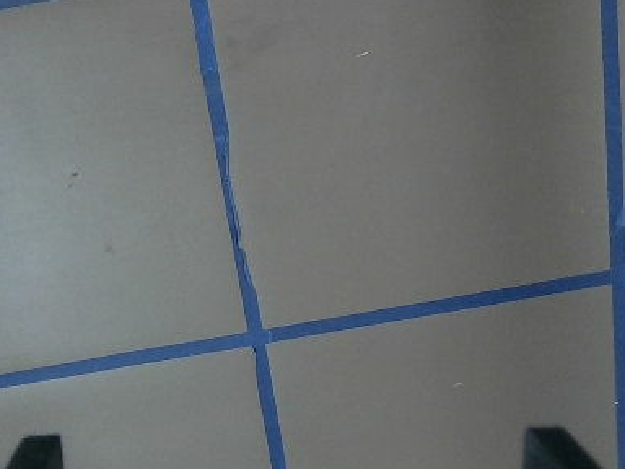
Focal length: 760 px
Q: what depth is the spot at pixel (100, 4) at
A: 41.7 cm.
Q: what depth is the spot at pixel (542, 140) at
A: 48.0 cm.
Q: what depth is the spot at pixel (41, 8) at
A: 41.4 cm.
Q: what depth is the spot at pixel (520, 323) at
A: 52.2 cm.
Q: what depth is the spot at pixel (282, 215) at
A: 47.5 cm.
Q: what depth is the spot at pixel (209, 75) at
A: 44.0 cm.
